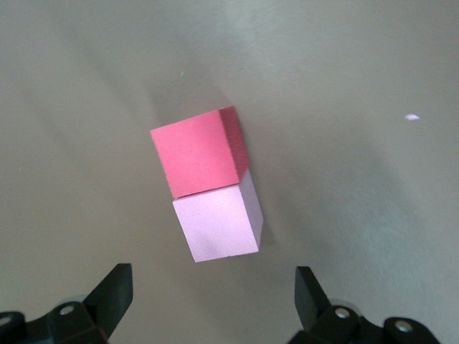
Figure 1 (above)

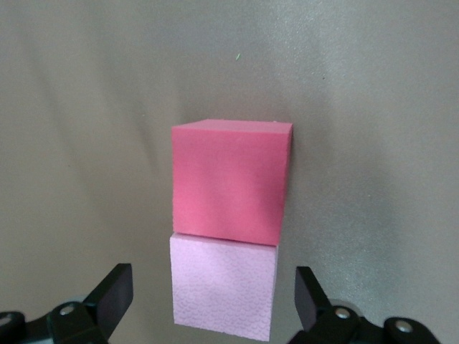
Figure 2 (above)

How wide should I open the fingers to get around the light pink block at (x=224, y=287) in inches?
2.3 inches

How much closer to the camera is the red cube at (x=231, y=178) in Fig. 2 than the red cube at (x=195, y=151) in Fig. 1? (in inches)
3.1 inches

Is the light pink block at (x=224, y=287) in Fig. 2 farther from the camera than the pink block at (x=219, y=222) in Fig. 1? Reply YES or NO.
NO

